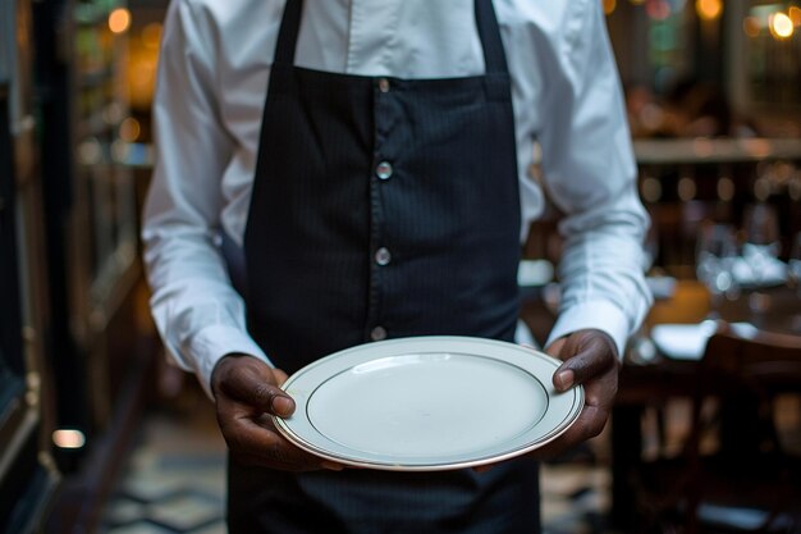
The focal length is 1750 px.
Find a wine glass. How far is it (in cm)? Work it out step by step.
Location: (717, 260)
Edge pixels: (714, 223), (717, 306)
Size in the image = sqrt((717 - 714)^2 + (306 - 223)^2) = 83 px
True size ≈ 16.5 cm
Distance = focal length * true size / size in the image = 1750 * 16.5 / 83 = 347.9 cm
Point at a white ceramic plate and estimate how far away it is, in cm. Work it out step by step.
Location: (429, 404)
Edge pixels: (278, 419), (582, 398)
Size in the image = sqrt((582 - 278)^2 + (419 - 398)^2) = 305 px
True size ≈ 28.5 cm
Distance = focal length * true size / size in the image = 1750 * 28.5 / 305 = 163.5 cm
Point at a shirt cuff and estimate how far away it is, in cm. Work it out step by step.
Location: (593, 320)
Edge pixels: (557, 320), (627, 324)
Size in the image = sqrt((627 - 557)^2 + (324 - 320)^2) = 70 px
True size ≈ 7.3 cm
Distance = focal length * true size / size in the image = 1750 * 7.3 / 70 = 182.5 cm
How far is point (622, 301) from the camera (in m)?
1.852
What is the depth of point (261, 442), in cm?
161.1
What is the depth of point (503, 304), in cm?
185.0
